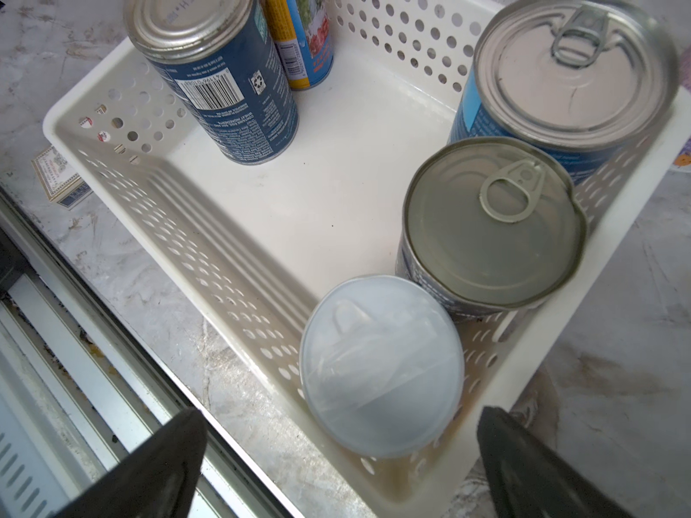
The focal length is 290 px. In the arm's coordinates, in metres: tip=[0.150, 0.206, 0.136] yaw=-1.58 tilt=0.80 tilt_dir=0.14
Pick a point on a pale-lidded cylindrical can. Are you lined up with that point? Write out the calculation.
Pale-lidded cylindrical can: pixel (207, 45)
Spot straight below the gripper: (357, 407)
Gap right in the picture: about -0.086 m
Gap up in the picture: about 0.183 m
Picture right, in the arm's axes = (cos(yaw), sin(yaw)) = (cos(-1.58), sin(-1.58)) = (-0.009, -1.000)
Picture up, in the arm's axes = (-sin(yaw), cos(yaw)) = (1.000, -0.009)
Move = gap right * picture right + gap up * picture up = -0.086 * (-0.009, -1.000) + 0.183 * (1.000, -0.009) = (0.184, 0.084) m
Target = tip + move = (0.150, 0.206) + (0.184, 0.084) = (0.334, 0.290) m
Length of the move = sqrt(0.184^2 + 0.084^2) = 0.202 m
Lined up (within 0.02 m)? 0.202 >= 0.02, so no
